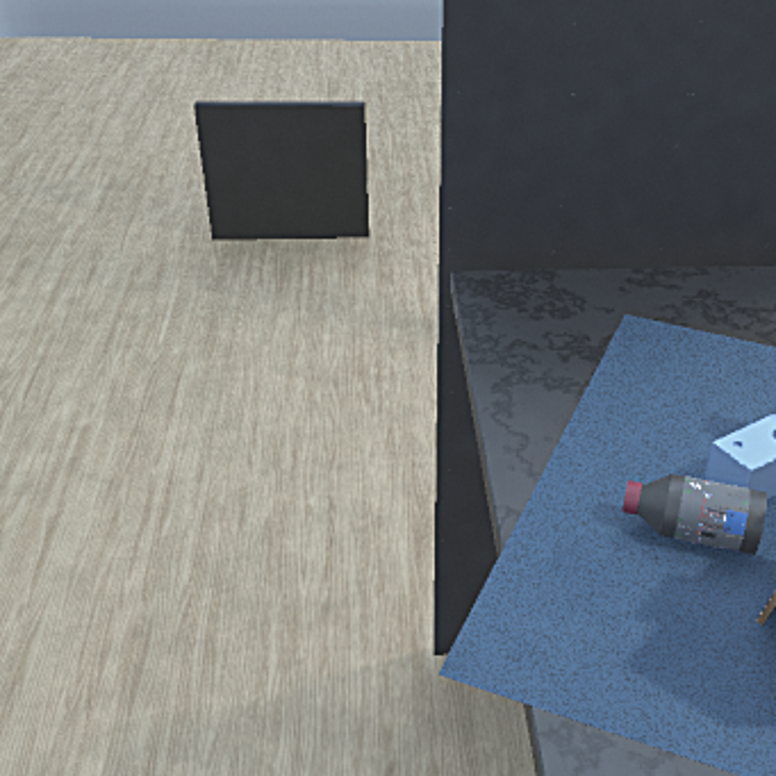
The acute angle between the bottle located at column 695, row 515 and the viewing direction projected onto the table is 70 degrees.
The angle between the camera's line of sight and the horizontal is 35 degrees.
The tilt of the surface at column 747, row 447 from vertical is 88 degrees.
